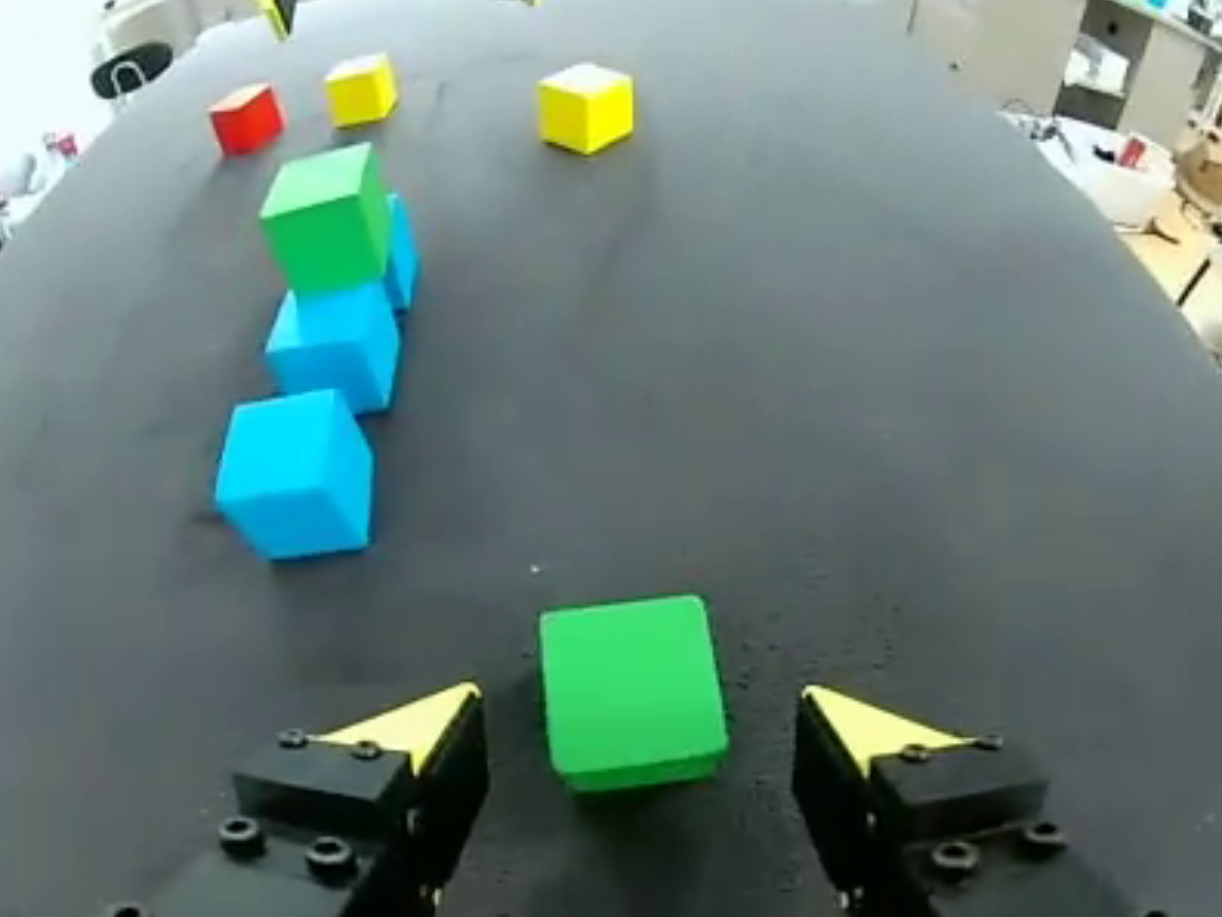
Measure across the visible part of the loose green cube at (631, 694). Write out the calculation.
True size ≈ 3.1 cm
Endpoints: (545, 705), (720, 684)
Apparent size = √((720 − 545)² + (705 − 684)²) = 176 px
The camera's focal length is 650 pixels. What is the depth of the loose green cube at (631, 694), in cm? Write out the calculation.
Depth = focal length × true size ÷ apparent size = 650 × 3.1 ÷ 176 = 11.4 cm
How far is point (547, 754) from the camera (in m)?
0.13
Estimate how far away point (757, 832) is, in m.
0.12
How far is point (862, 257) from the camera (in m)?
0.23
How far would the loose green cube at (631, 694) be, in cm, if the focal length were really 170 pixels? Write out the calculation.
Depth = focal length × true size ÷ apparent size = 170 × 3.1 ÷ 176 = 3.0 cm
